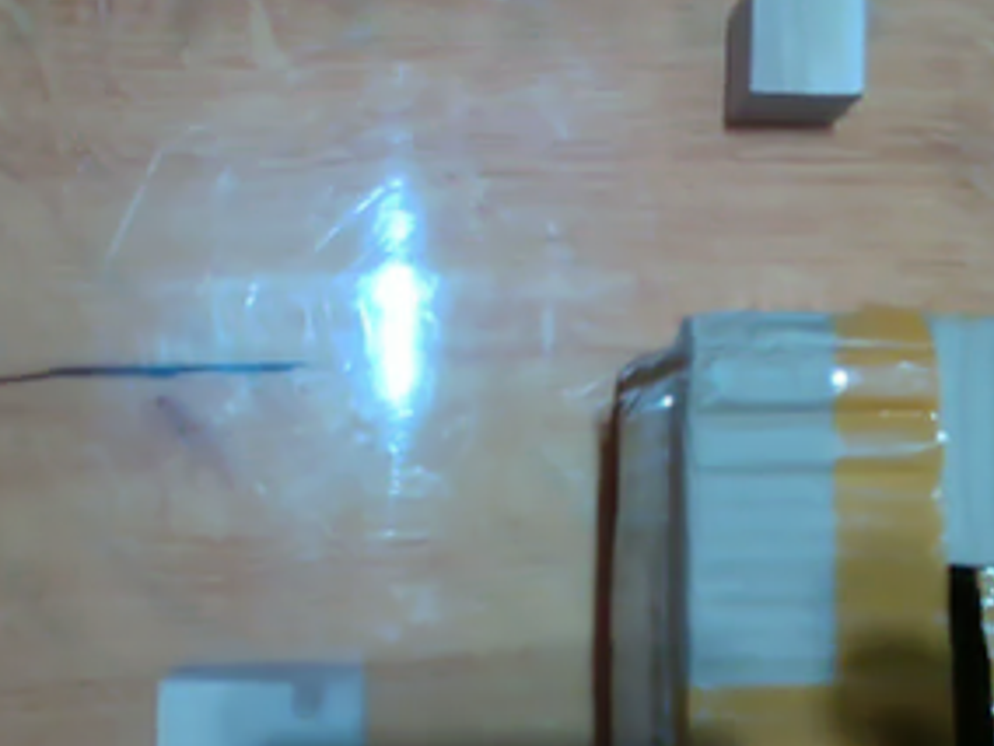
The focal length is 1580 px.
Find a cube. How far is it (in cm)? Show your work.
Position in the image: (799, 12)
Endpoints: (729, 50), (866, 50)
Size in the image = 866 - 729 = 137 px
True size ≈ 3.3 cm
Depth = focal length * true size / size in the image = 1580 * 3.3 / 137 = 38.1 cm
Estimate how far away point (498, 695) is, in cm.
42.2
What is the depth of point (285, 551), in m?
0.423
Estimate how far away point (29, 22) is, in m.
0.429
